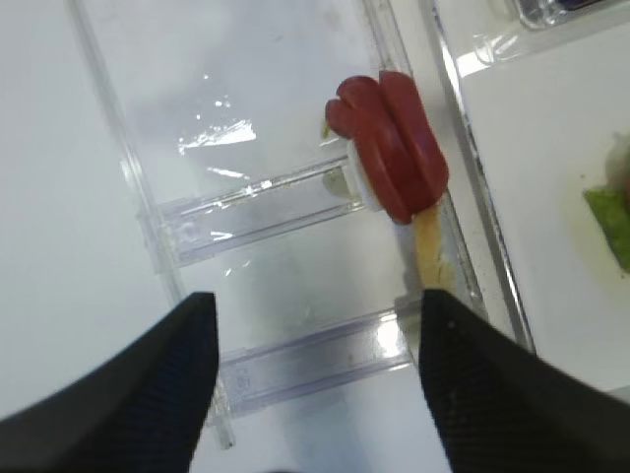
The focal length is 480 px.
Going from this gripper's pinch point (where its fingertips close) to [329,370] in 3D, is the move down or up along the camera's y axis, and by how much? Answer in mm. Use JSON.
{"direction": "down", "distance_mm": 70}

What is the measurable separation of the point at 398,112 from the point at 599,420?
0.180 meters

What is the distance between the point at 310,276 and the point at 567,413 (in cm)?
23.6

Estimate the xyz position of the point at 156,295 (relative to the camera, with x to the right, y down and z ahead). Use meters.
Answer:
(-0.101, 0.052, 0.306)

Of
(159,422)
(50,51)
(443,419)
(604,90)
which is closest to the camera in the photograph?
(159,422)

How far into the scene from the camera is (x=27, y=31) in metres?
0.298

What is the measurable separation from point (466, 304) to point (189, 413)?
227 mm

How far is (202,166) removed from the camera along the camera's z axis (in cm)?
29.7

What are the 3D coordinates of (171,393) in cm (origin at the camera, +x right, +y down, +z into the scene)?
(-2.6, 3.2, 8.7)

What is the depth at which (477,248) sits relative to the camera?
289 millimetres

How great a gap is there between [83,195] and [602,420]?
0.304 m

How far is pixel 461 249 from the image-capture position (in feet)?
0.952

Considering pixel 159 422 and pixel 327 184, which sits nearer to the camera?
pixel 159 422

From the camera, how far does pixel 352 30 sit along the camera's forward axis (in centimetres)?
28.5

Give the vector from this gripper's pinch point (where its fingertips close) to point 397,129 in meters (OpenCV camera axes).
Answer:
(0.037, -0.067, 0.106)

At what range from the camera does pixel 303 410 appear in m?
0.306

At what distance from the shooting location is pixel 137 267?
305 millimetres

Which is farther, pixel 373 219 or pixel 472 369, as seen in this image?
pixel 373 219

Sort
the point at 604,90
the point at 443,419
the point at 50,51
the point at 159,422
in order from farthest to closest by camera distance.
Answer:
the point at 50,51 → the point at 604,90 → the point at 443,419 → the point at 159,422

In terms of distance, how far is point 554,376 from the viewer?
0.078 m

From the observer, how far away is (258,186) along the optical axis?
29.6 cm

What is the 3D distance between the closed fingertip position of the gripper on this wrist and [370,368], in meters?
0.195

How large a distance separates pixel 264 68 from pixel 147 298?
0.160 meters

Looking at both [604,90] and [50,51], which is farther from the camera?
[50,51]

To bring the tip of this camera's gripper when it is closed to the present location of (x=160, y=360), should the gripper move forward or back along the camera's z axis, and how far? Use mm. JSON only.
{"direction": "back", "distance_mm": 37}

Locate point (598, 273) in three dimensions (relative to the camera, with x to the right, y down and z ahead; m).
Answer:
(0.166, 0.035, 0.285)

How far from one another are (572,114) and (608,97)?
0.072ft
